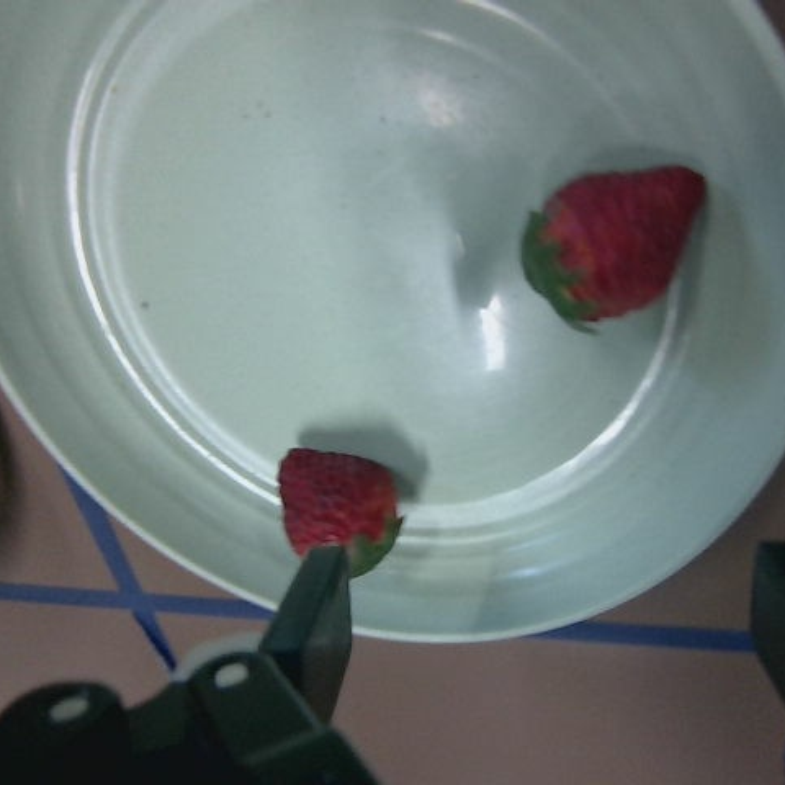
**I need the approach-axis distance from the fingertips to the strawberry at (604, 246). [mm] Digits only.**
11

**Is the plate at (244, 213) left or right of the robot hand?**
left

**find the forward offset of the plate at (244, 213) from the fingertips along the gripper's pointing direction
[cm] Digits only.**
3.3

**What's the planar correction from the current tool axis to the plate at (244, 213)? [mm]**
71 left and 74 up

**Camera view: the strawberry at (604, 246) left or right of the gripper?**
right

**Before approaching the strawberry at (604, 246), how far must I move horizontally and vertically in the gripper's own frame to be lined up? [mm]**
10 right and 67 up

